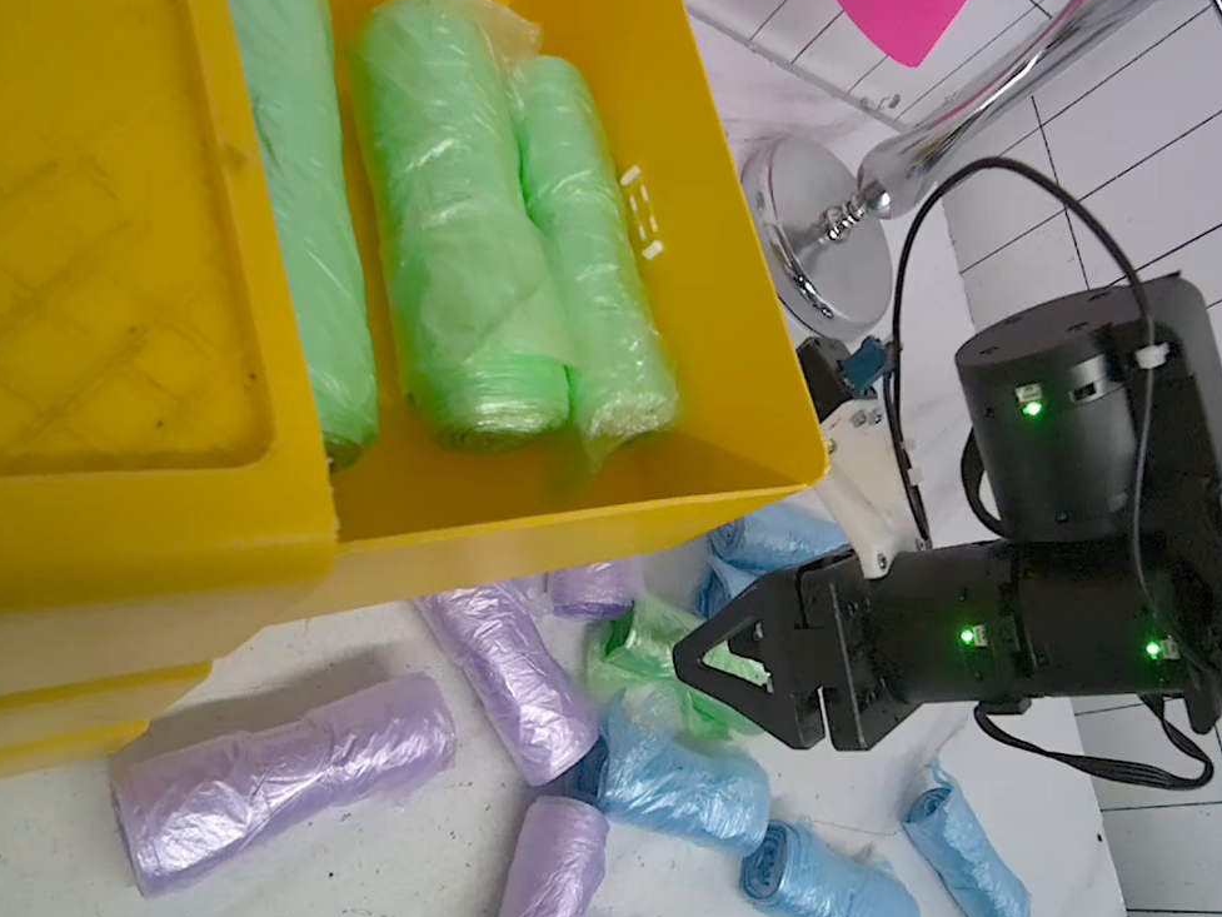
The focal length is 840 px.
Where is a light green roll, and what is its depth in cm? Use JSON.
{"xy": [622, 380], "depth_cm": 22.7}
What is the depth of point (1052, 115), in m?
0.79
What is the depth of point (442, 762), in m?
0.33
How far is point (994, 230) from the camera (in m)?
0.83
